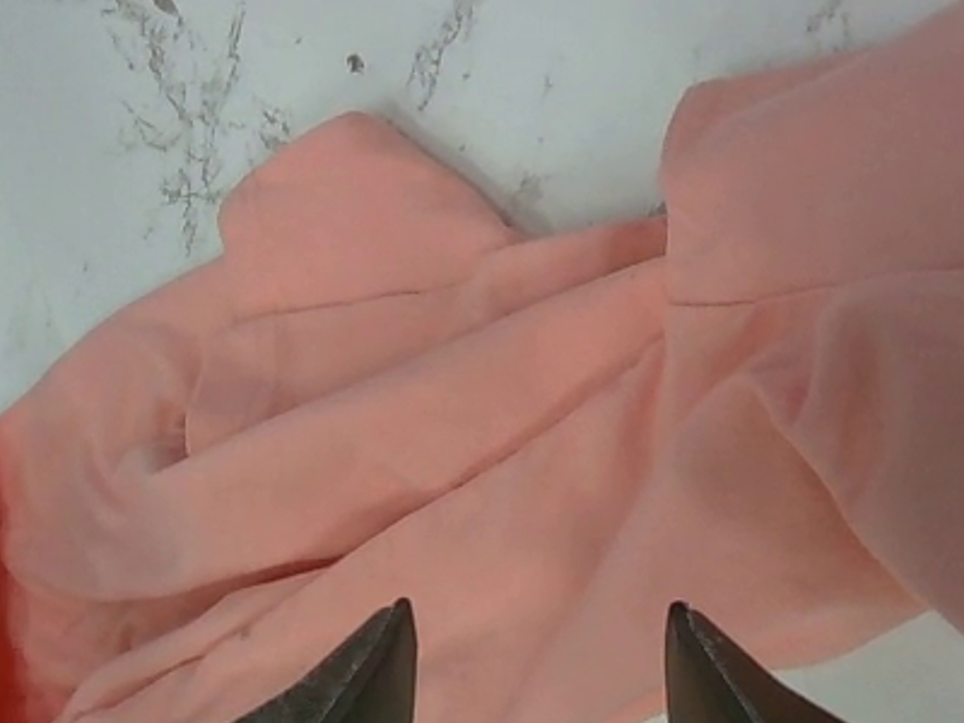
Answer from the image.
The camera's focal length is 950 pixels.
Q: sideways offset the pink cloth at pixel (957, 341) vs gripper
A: Right: 7.0 cm
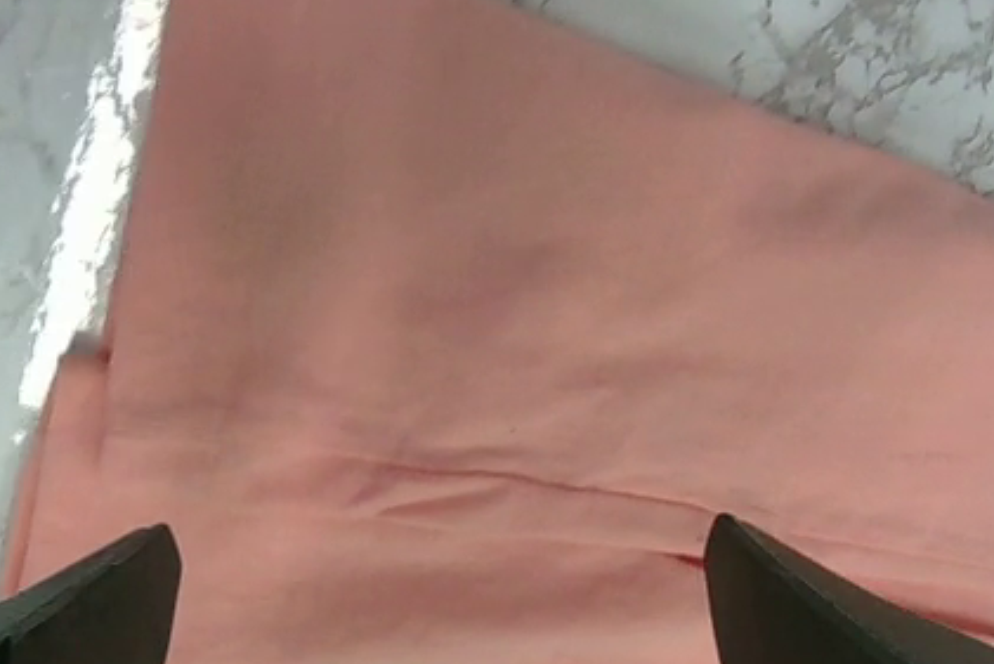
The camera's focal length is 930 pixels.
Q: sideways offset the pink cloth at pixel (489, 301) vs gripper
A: Right: 1.1 cm
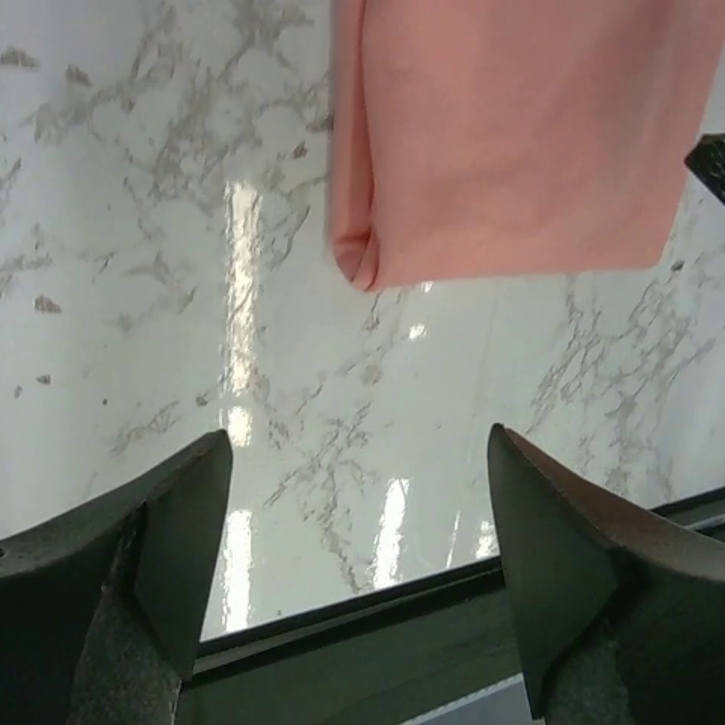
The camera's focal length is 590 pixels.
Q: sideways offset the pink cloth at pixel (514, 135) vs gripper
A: Right: 7.9 cm
